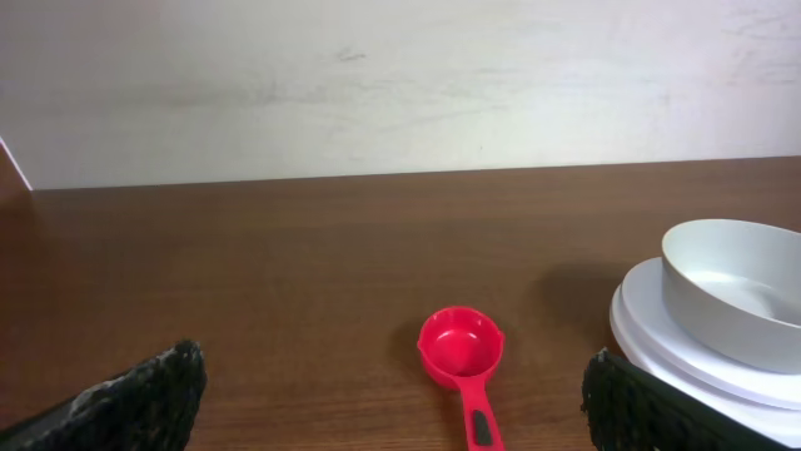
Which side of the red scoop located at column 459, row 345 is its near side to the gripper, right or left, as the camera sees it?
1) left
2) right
1
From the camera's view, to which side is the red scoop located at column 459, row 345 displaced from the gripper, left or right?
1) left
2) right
2
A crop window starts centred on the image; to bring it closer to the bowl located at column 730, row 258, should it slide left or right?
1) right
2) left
1
